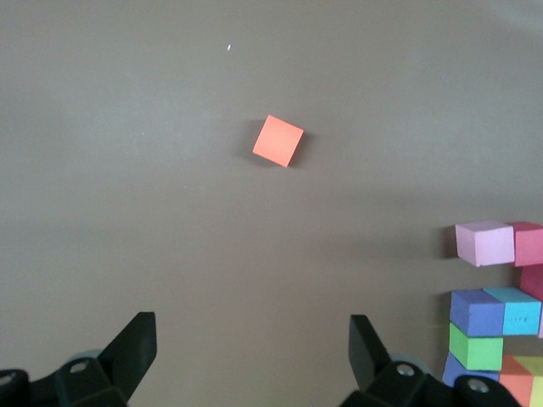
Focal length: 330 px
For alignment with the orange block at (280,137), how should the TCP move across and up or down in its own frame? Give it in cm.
1.9 centimeters to the right; 13.9 centimeters up.
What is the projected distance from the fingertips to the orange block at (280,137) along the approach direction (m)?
0.359 meters.
